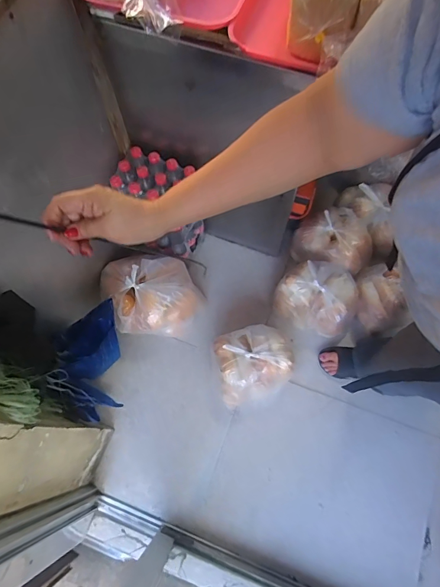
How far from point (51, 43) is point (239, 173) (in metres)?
0.50

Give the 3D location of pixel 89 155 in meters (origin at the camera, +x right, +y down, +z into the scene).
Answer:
(-0.303, -0.320, 0.848)

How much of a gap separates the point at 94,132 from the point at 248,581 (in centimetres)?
113.8

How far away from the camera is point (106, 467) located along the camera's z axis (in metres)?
1.02

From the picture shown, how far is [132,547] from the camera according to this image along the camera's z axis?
95.7 centimetres

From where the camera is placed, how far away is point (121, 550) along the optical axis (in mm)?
954

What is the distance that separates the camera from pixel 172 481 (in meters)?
1.03

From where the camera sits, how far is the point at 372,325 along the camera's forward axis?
3.409 ft

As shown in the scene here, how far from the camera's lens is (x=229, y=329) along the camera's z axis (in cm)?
118.4

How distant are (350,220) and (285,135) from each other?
821 millimetres

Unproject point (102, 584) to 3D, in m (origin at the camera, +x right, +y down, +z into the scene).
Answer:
(-0.329, 0.809, 1.020)

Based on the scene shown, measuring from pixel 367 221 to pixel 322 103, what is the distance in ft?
2.76

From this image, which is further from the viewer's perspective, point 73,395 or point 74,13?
point 73,395

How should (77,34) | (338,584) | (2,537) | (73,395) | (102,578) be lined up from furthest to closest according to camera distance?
(102,578), (338,584), (73,395), (77,34), (2,537)

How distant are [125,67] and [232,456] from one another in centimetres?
104.0

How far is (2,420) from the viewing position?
1.842ft

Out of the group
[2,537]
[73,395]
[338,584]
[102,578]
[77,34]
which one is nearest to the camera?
[2,537]

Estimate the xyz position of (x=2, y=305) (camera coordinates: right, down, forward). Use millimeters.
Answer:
(-431, 24, 724)

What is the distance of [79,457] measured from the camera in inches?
35.19

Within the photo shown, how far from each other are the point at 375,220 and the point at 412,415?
59.4 cm

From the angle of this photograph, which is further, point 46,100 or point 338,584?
point 338,584

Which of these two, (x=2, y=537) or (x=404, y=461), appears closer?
(x=2, y=537)

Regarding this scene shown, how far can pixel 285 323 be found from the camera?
1.17 meters
